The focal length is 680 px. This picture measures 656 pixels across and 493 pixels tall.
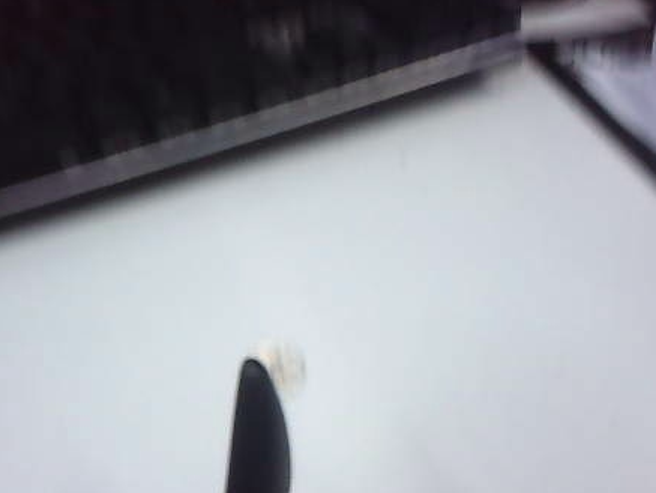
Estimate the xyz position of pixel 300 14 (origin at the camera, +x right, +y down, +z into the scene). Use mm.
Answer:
(-13, -113, 335)

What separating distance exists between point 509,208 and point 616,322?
70 mm

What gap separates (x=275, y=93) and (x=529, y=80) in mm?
171

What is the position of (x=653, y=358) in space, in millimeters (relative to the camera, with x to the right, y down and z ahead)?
(113, 39, 243)

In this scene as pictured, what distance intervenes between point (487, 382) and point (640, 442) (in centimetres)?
4.8

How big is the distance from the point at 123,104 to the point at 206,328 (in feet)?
0.326

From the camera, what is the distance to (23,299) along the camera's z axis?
236 mm

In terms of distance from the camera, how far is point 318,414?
0.695 feet

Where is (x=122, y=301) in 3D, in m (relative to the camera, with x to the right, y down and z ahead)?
(-0.073, 0.020, 0.240)

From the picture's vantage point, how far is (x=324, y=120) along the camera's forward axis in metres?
0.343

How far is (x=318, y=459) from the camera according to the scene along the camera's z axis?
200 mm

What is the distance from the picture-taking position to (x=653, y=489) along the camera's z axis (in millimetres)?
204

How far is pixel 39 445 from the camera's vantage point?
194mm

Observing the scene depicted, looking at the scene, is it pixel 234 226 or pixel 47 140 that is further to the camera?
pixel 234 226

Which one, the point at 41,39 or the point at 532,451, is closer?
the point at 532,451

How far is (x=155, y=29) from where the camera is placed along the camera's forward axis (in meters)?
0.309

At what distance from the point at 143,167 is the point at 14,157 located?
4.9 cm

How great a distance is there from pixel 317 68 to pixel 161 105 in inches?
2.97

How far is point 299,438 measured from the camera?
20.4cm

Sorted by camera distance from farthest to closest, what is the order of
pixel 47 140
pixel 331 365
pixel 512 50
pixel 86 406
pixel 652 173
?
pixel 512 50 > pixel 652 173 > pixel 47 140 > pixel 331 365 > pixel 86 406

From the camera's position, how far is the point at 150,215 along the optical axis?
0.276 metres

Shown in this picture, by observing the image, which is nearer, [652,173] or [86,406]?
[86,406]

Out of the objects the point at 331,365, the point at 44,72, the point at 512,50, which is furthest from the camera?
the point at 512,50
